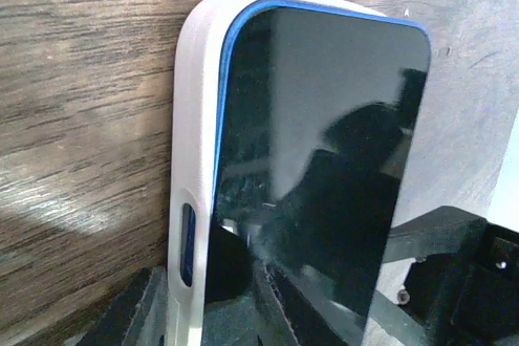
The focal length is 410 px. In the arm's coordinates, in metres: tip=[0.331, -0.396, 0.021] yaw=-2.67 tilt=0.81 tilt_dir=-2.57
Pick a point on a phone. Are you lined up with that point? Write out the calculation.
Phone: at (298, 92)
Spot straight below the gripper: (210, 290)
Error right in the image ≈ 0.020 m
Error up in the image ≈ 0.045 m
Image right, in the arm's axes = (cos(yaw), sin(yaw)) = (cos(-2.67), sin(-2.67)) = (-0.891, -0.454)
Image up, in the arm's axes = (-sin(yaw), cos(yaw)) = (0.454, -0.891)
Move = error right · image right + error up · image up = 0.020 · (-0.891, -0.454) + 0.045 · (0.454, -0.891) = (0.003, -0.049) m
Target = tip + move = (0.331, -0.396) + (0.003, -0.049) = (0.334, -0.445) m
Length of the move = √(0.003² + (-0.049)²) = 0.049 m
Lined up (within 0.02 m)? 0.049 ≥ 0.02, so no
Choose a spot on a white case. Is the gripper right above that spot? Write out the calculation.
White case: at (209, 21)
Spot straight below the gripper: (210, 290)
Error right in the image ≈ 0.001 m
Error up in the image ≈ 0.060 m
Image right, in the arm's axes = (cos(yaw), sin(yaw)) = (cos(-2.67), sin(-2.67)) = (-0.891, -0.454)
Image up, in the arm's axes = (-sin(yaw), cos(yaw)) = (0.454, -0.891)
Move = error right · image right + error up · image up = 0.001 · (-0.891, -0.454) + 0.060 · (0.454, -0.891) = (0.026, -0.054) m
Target = tip + move = (0.331, -0.396) + (0.026, -0.054) = (0.357, -0.450) m
Length of the move = √(0.026² + (-0.054)²) = 0.060 m
Lined up (within 0.02 m)? 0.060 ≥ 0.02, so no
